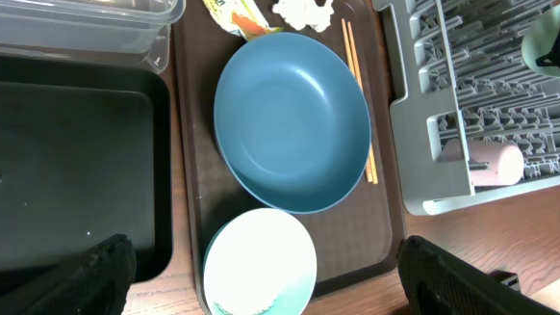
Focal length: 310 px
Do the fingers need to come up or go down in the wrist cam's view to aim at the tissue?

up

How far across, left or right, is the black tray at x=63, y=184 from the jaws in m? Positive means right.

-0.178

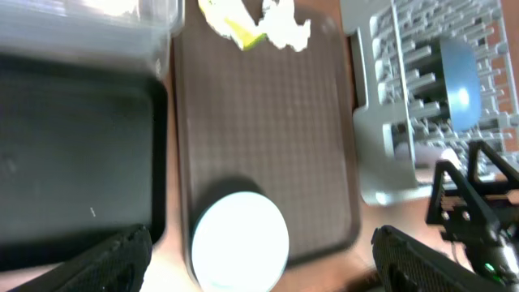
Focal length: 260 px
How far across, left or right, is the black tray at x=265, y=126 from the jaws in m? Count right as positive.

0.005

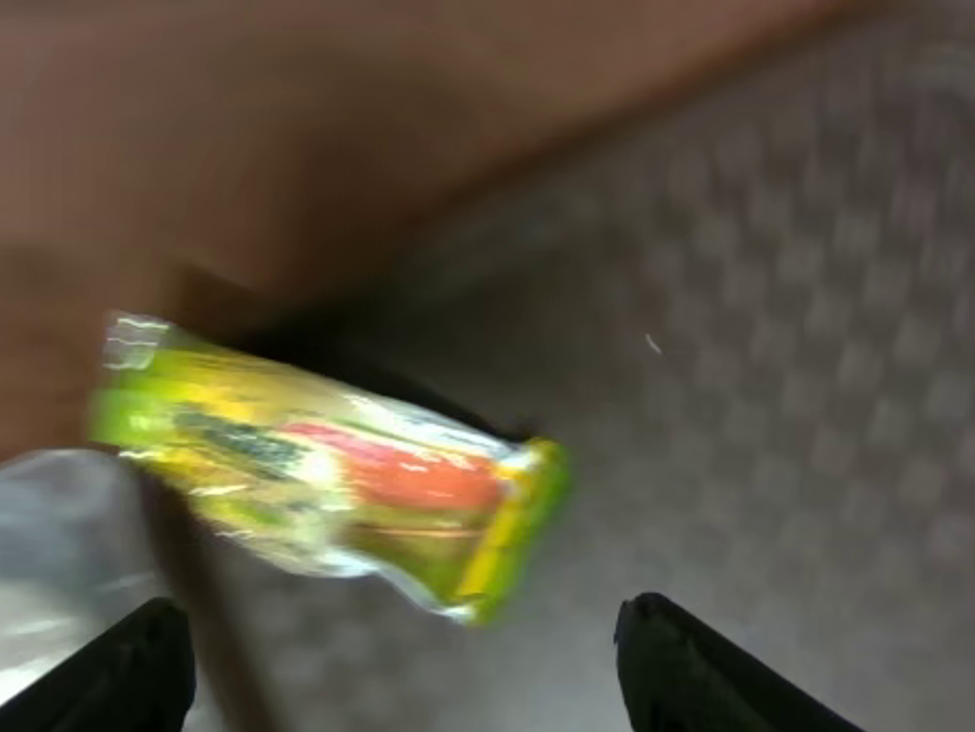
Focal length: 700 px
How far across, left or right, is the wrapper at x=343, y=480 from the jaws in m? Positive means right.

-0.016

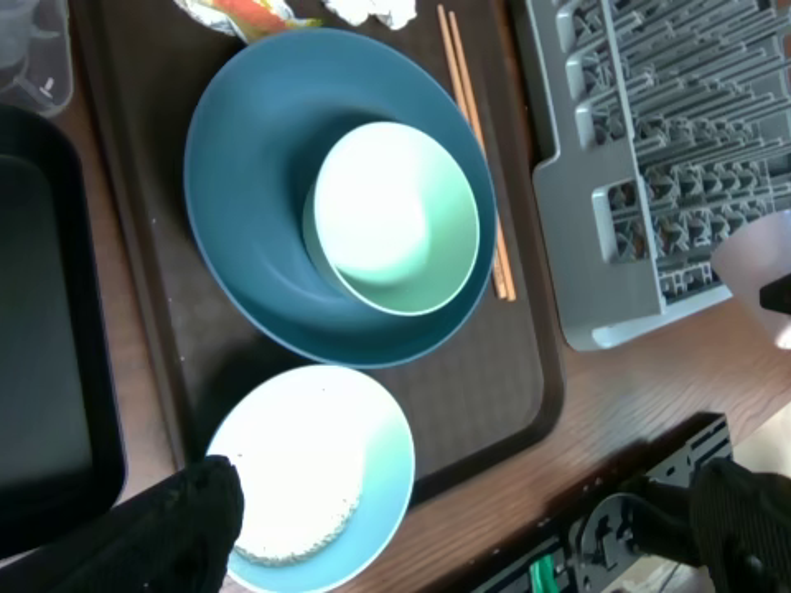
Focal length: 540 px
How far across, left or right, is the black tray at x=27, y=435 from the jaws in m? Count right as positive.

-0.203

